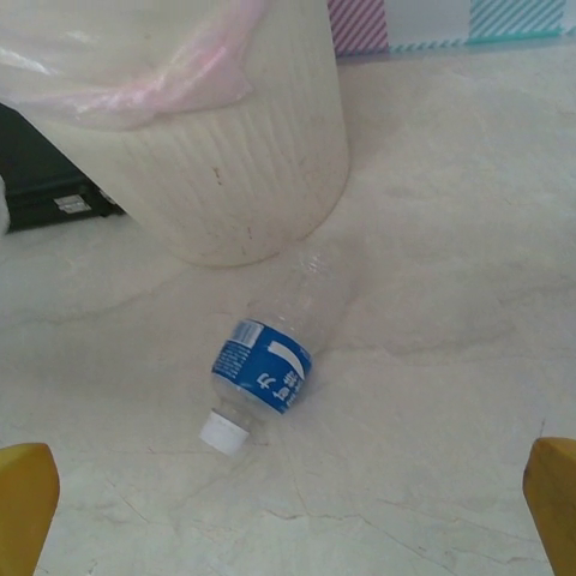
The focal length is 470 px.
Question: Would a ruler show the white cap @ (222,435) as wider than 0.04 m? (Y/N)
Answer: N

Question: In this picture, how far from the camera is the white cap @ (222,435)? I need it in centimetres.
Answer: Somewhere near 32.2 cm.

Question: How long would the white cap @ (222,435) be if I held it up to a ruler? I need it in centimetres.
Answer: Roughly 2.9 cm at its longest.

